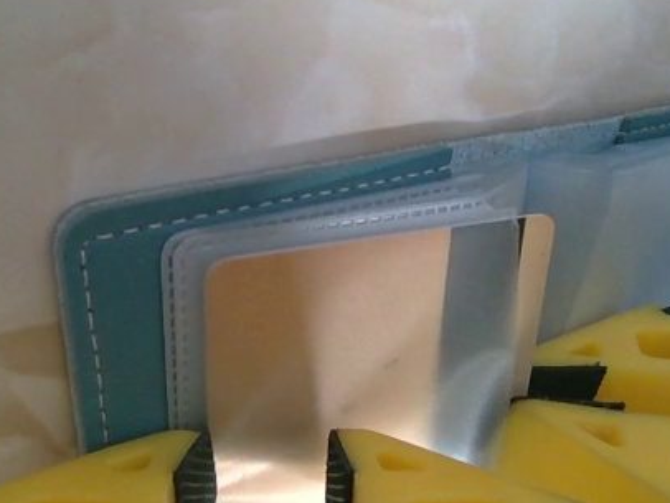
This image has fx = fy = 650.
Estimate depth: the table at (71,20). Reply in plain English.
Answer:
The depth is 6.3 centimetres.
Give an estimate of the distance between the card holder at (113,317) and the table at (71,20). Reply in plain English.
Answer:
Straight line: 3.5 centimetres.
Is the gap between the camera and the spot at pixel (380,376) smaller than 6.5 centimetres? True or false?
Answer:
False.
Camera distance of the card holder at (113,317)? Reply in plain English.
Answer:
Depth: 7.8 centimetres.
